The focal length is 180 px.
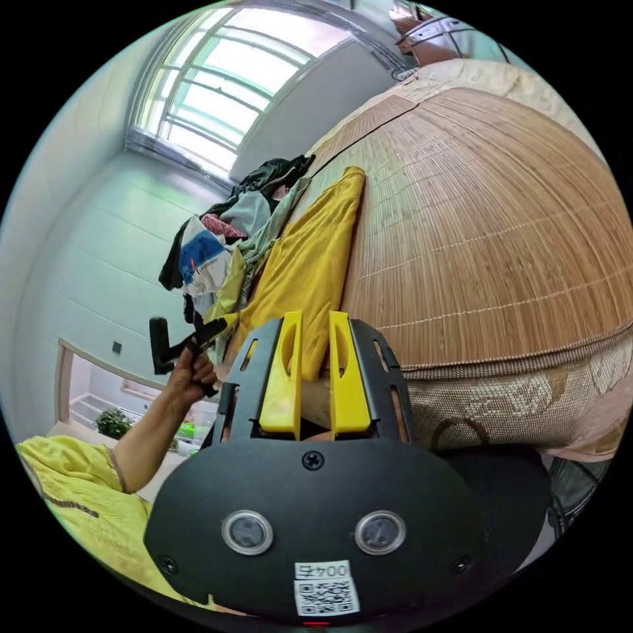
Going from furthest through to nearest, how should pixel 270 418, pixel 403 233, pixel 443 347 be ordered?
1. pixel 403 233
2. pixel 443 347
3. pixel 270 418

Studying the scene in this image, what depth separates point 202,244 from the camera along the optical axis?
0.747 m

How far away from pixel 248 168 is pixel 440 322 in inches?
123.37

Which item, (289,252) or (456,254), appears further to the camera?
(289,252)

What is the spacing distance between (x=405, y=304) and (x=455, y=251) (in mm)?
79

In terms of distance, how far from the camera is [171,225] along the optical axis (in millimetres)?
1875

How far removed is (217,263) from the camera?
0.782 meters

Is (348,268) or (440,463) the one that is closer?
(440,463)

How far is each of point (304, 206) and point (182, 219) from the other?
8.352 ft

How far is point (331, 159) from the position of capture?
24.37 inches

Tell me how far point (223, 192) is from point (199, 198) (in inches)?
16.81

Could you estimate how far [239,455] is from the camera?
44mm

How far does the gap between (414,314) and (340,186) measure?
37.3cm

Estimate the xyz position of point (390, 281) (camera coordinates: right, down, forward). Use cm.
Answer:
(8.7, -4.5, 20.5)

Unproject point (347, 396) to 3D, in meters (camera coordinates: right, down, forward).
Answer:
(0.012, 0.030, 0.069)

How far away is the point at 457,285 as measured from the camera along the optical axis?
0.460 feet

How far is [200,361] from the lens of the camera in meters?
0.334

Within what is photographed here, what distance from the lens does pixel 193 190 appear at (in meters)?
2.066

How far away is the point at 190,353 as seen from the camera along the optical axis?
0.318 m

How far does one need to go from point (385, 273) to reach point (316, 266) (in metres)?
0.142

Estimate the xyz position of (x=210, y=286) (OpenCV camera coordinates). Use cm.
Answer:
(-54.3, -17.1, 84.1)

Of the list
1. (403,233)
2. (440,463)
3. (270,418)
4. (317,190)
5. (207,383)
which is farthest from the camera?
(317,190)
